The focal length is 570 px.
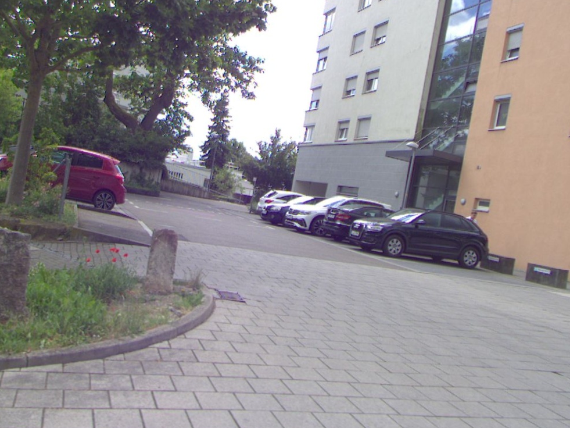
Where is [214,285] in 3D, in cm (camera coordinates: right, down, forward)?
(-97, 93, 773)

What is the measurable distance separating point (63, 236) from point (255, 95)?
91.9ft

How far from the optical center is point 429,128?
29.1 meters

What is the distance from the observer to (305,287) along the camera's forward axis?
8999mm

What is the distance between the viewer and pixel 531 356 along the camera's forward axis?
22.7ft

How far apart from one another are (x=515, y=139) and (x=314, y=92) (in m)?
21.6

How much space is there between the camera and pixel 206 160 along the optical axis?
62.8 m

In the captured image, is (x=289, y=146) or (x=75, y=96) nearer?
(x=75, y=96)

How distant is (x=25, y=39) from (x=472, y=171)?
19.8 meters

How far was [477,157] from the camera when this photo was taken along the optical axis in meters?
25.1

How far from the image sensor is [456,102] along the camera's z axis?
29.0m

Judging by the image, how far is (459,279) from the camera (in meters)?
14.0

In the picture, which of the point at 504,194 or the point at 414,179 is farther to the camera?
the point at 414,179

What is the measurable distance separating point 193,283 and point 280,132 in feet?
131

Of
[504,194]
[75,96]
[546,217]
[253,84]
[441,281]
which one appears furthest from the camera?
[253,84]

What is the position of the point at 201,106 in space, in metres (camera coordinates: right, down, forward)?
(-4.81, -5.89, 32.03)

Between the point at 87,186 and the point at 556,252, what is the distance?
618 inches

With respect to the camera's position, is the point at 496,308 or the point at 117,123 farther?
the point at 117,123

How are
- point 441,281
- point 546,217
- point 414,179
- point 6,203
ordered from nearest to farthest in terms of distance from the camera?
1. point 6,203
2. point 441,281
3. point 546,217
4. point 414,179

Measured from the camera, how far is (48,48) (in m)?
11.0

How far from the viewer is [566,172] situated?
20.9m

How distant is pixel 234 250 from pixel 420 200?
21.5m

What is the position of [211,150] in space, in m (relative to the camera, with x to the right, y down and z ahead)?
(-8.40, -6.90, 64.16)
